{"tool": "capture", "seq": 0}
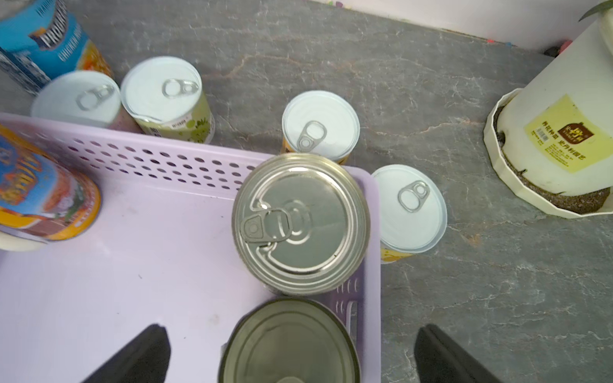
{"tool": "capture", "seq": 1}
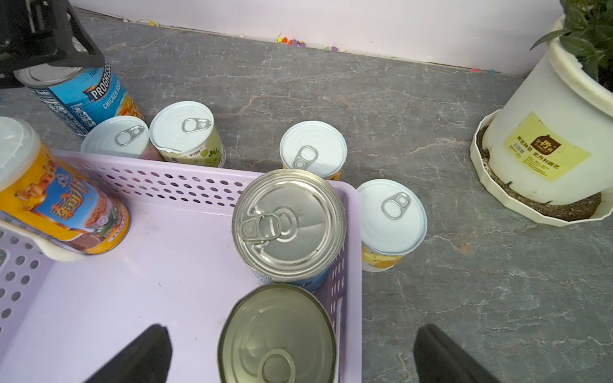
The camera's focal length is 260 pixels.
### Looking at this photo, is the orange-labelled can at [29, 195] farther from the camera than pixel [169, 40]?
no

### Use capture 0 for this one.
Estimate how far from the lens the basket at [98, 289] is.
~224 millimetres

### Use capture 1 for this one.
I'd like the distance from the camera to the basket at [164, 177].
~257 millimetres

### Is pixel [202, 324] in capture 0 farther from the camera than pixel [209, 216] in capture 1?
no

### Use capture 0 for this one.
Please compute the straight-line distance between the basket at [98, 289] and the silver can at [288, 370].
~202 millimetres

